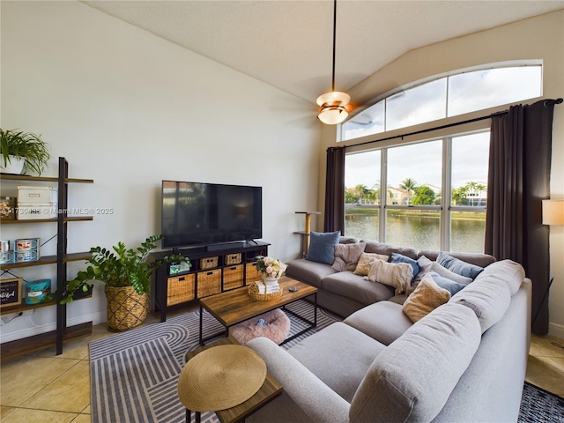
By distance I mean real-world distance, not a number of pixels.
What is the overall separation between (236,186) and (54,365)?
2450 mm

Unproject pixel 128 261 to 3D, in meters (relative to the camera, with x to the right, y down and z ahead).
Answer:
(-1.62, 0.52, 2.38)

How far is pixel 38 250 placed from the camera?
201cm

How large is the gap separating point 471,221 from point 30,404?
4.53 metres

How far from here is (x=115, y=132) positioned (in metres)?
2.54

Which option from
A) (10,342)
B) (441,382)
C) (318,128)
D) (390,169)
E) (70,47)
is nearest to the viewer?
(441,382)

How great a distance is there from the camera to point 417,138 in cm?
330

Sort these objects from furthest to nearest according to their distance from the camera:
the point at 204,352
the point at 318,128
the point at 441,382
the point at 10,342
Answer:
the point at 318,128, the point at 10,342, the point at 204,352, the point at 441,382

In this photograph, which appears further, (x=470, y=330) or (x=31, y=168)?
(x=31, y=168)

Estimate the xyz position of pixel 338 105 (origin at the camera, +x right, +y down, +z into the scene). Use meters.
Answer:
(0.57, -1.06, 2.24)

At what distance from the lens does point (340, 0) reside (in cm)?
234

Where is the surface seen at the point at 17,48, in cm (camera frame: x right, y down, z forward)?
(-244, -150, 208)

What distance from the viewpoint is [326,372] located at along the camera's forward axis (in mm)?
1256

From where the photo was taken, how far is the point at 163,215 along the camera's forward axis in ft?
8.68

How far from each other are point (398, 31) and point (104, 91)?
11.7 ft

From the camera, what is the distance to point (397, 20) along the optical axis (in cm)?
265

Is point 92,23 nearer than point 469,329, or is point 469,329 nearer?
point 469,329

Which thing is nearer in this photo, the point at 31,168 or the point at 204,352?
the point at 204,352

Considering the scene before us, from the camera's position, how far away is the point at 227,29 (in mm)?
2717

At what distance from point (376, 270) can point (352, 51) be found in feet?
9.78

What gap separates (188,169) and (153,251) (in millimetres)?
1141

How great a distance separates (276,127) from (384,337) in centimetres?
342

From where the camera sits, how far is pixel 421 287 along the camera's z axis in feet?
6.13
